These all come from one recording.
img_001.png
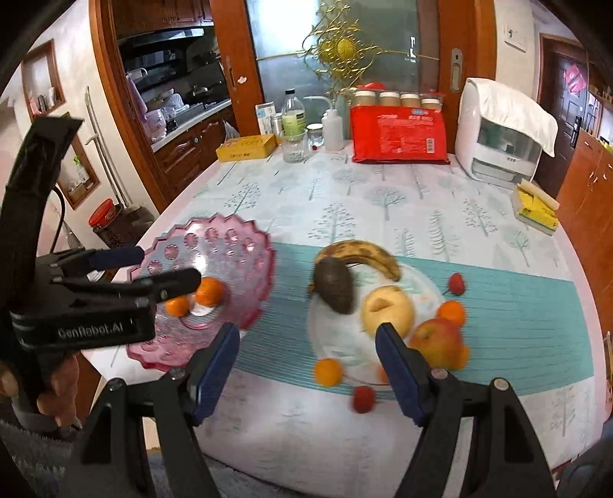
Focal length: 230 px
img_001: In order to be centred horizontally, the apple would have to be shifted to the left.
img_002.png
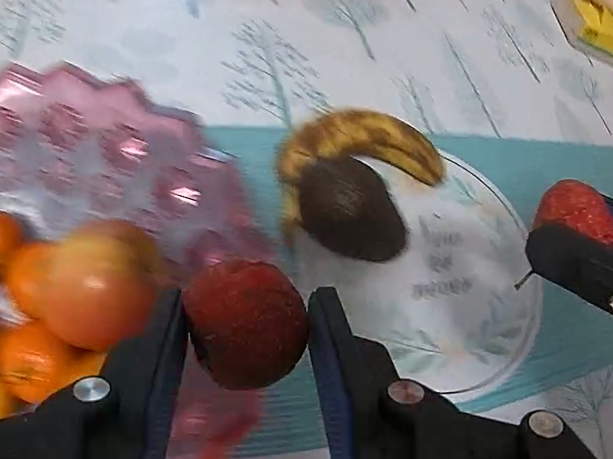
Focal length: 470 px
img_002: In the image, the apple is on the left.
